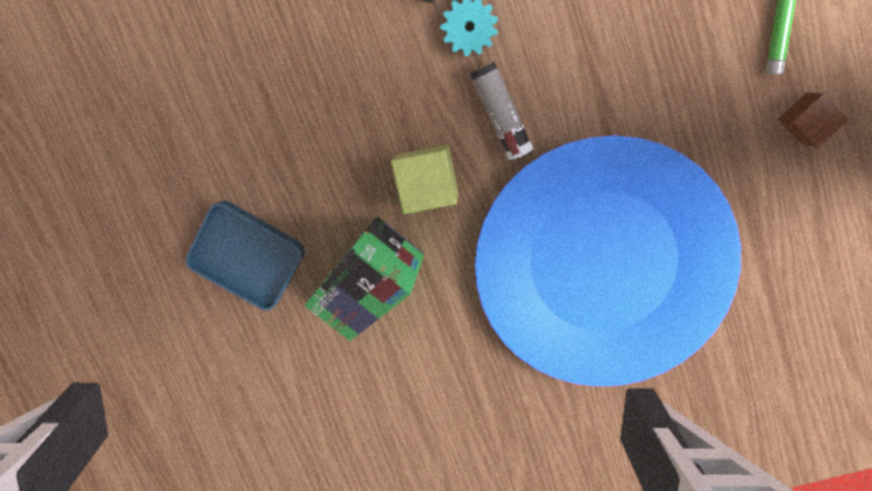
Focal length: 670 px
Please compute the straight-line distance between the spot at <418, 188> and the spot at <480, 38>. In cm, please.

10.7

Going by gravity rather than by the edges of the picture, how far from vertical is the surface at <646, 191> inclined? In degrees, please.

67

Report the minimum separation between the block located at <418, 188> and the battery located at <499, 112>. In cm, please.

3.4

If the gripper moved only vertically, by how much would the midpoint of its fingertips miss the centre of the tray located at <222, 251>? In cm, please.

17.3

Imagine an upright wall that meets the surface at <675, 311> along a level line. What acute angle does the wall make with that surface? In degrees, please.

68

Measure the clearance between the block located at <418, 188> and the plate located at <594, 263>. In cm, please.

2.4

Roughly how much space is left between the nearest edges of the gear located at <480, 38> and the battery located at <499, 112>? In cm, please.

0.8

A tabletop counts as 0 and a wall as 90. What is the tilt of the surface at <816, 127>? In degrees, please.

0

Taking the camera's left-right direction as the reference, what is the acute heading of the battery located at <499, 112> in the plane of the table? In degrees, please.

64

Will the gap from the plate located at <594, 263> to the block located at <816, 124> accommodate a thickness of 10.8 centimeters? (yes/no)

No

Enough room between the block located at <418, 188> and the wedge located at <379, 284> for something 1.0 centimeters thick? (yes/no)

Yes

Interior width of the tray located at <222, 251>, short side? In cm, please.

5.5

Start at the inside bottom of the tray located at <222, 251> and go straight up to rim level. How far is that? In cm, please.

0.9

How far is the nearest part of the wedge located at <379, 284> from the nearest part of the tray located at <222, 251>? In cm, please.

1.8

